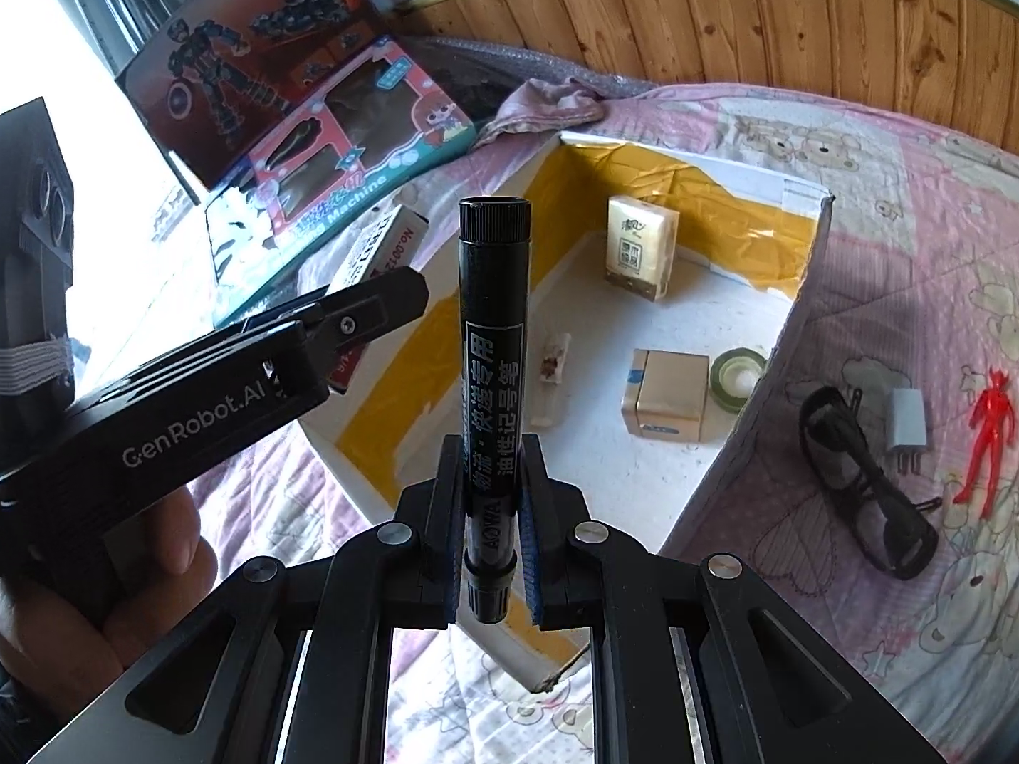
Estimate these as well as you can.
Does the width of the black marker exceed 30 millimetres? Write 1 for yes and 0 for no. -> 0
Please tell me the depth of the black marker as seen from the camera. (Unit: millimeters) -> about 77 millimetres
